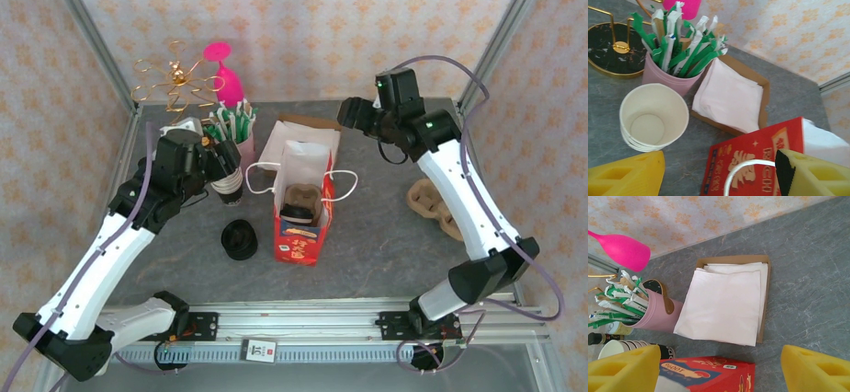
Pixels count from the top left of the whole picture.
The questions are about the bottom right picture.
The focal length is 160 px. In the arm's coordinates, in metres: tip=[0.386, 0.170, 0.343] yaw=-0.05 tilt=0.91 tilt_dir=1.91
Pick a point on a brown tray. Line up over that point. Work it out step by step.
Brown tray: at (765, 298)
Going straight down, the gripper lands at: (783, 353)
Gap right in the picture ≈ -0.023 m
Gap up in the picture ≈ 0.128 m
Picture right, in the arm's axes = (cos(yaw), sin(yaw)) = (cos(-0.05), sin(-0.05)) = (0.999, -0.050)
Picture up, in the arm's axes = (-sin(yaw), cos(yaw)) = (0.050, 0.999)
Move = gap right × picture right + gap up × picture up = -0.023 × (0.999, -0.050) + 0.128 × (0.050, 0.999) = (-0.017, 0.129) m
Target = tip + move = (0.386, 0.170) + (-0.017, 0.129) = (0.369, 0.299) m
Length of the move = √((-0.017)² + 0.129²) = 0.130 m
Lined up before the move (within 0.02 m)? 0.130 ≥ 0.02, so no
